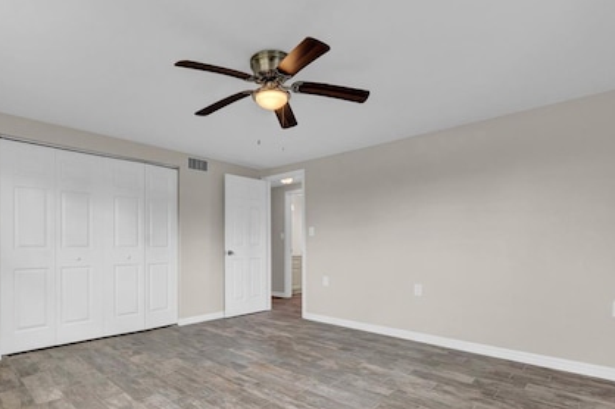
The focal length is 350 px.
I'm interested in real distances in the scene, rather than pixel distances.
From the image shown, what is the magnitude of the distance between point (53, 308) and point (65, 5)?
2.89 m

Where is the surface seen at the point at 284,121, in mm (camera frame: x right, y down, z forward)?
(-199, -615, 2733)

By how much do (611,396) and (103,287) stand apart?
15.2 ft

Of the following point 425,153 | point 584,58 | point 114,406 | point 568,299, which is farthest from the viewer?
point 425,153

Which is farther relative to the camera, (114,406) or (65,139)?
(65,139)

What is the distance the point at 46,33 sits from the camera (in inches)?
78.9

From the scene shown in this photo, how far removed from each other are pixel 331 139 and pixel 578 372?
3174 mm

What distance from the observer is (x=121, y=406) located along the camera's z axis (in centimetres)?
206

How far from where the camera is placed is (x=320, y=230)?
488 cm

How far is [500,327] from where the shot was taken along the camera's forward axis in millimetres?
3396

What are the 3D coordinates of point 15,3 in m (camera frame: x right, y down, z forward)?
(-1.51, -1.02, 1.76)

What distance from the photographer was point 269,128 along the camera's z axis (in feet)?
12.2

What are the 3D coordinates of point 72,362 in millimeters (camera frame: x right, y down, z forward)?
(-2144, 1443, 2799)

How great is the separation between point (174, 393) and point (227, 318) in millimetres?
2526

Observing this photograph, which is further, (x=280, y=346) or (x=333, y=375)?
(x=280, y=346)

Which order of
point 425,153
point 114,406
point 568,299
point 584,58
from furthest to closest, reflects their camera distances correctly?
point 425,153, point 568,299, point 584,58, point 114,406

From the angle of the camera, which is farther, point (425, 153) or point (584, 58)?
point (425, 153)

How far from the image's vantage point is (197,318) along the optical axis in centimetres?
452

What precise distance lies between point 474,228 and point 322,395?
230 centimetres

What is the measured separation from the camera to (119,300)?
12.4 feet

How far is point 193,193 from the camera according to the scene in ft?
15.3

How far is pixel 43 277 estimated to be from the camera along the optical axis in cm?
319

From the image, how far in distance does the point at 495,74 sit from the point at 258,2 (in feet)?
6.10
